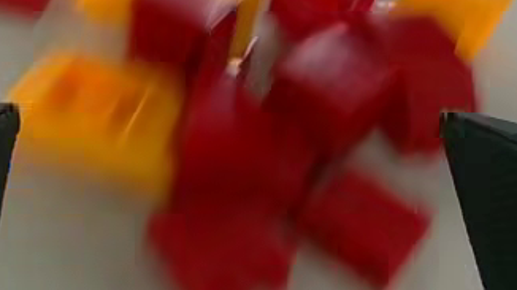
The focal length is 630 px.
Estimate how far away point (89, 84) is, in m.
0.195
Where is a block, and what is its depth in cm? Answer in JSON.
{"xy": [352, 217], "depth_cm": 17.9}
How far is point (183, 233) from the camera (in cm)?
16.8
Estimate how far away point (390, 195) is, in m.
0.186
